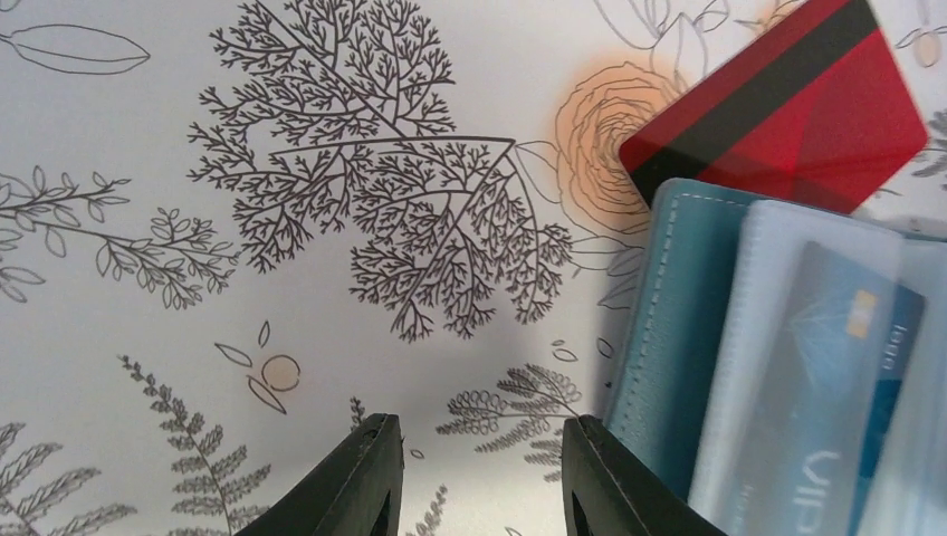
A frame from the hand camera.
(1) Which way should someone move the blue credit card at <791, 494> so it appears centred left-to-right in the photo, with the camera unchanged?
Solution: left
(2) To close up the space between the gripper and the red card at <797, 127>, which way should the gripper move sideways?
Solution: right
